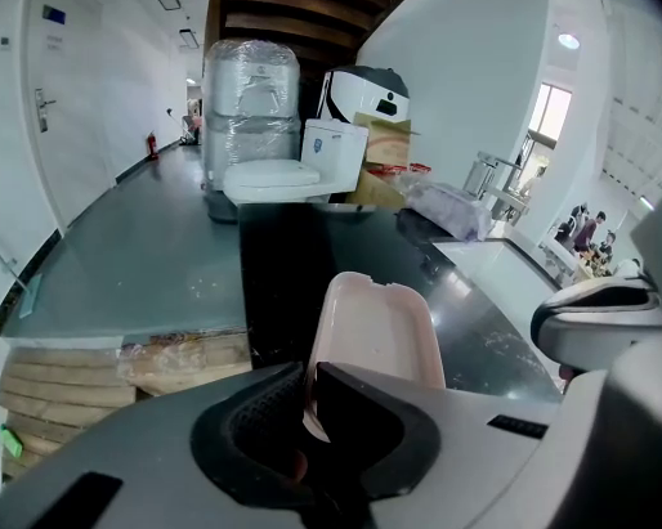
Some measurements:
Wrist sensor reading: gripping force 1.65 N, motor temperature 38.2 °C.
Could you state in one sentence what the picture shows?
The picture shows a wide-angle indoor view of a gripper at a pale pink tray by a glossy black surface, with a white toilet and packaged items in the background.

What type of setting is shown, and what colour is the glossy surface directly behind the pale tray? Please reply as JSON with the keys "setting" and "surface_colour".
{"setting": "indoor", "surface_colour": "black"}

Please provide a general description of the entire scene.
A gripper holds a pale pink tray in front of a glossy black surface, with a white toilet, a plastic-wrapped item and cardboard boxes behind it. To the left, a corridor with a grey-green floor runs past a white door towards a red fire extinguisher. On the right, several people are visible in a bright room in the background.

Could you estimate how far the pink tray at (379, 343) is from the camera?
135 mm.

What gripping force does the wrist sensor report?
1.65 N

